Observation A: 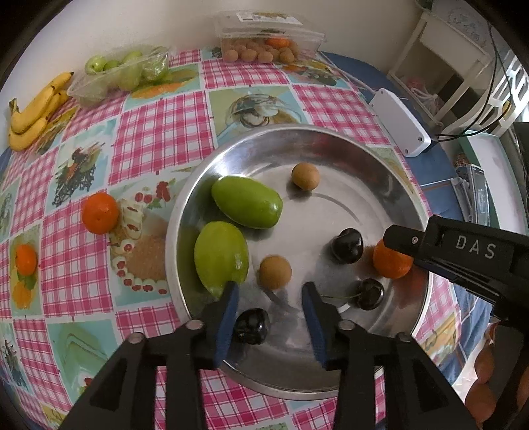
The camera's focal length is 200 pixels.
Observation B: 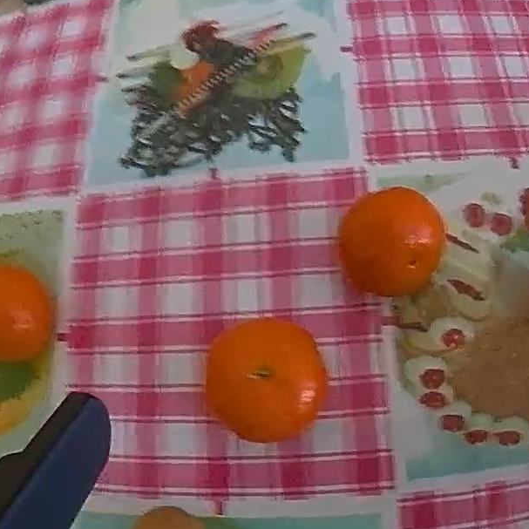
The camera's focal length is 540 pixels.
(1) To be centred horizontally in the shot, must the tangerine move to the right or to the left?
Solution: Left.
